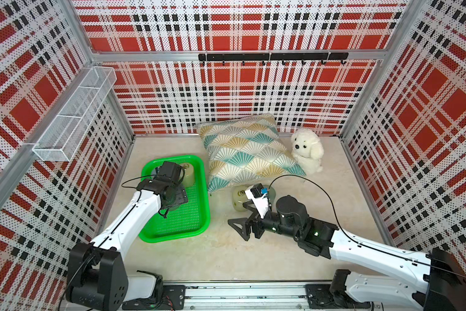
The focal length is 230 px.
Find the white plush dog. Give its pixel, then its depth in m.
(307, 148), 0.937 m
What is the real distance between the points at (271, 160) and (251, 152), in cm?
8.7
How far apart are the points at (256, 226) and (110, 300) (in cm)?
37.1
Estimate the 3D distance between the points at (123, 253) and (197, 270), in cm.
43.8
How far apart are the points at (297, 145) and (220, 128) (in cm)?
35.1
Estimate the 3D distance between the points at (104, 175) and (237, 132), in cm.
64.2
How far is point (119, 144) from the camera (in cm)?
118.6
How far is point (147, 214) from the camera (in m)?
0.537
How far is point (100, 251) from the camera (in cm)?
43.6
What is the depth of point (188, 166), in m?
0.988
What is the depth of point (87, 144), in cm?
91.0
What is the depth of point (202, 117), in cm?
121.7
